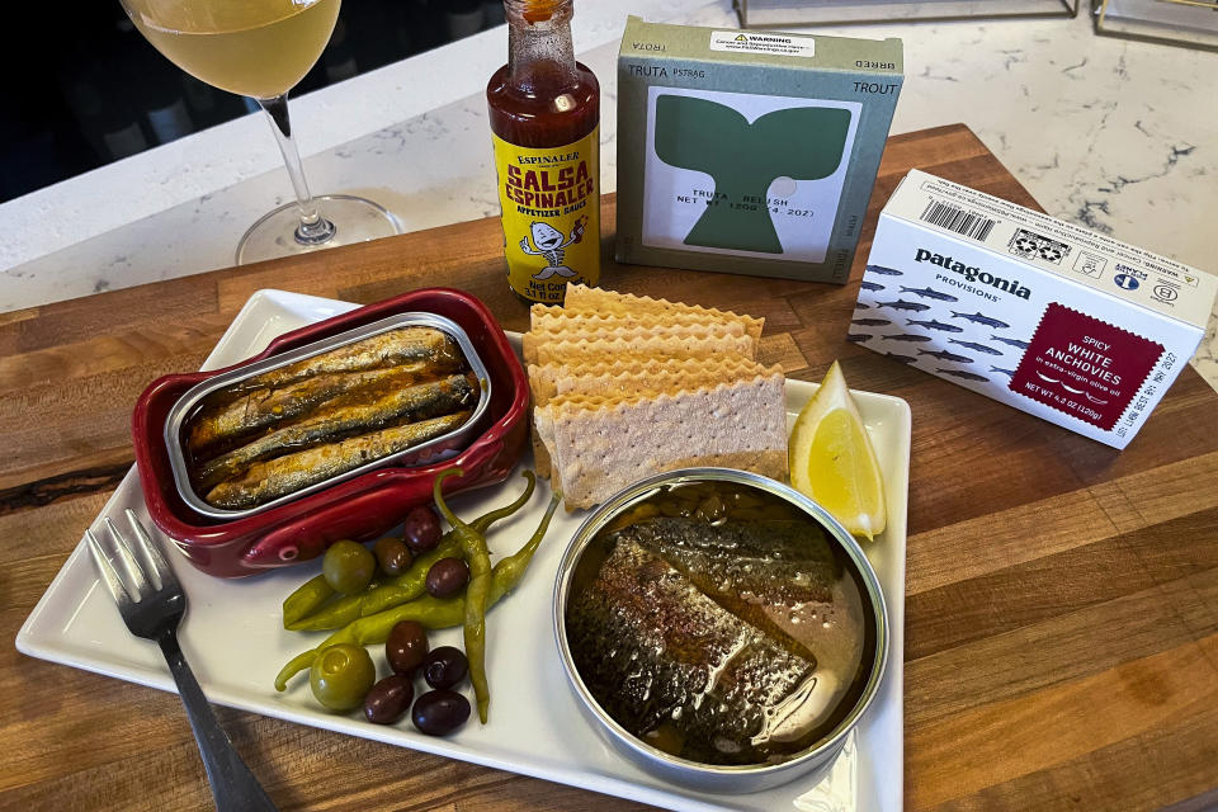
Before I do anything, I need to know how wide the lemon wedge at (x=838, y=459) is.
28mm

Estimate the camera's range to the stack of crackers at (x=648, y=393).
397mm

Guess how far the cardboard trout box at (x=749, y=149) is from the lens.
449mm

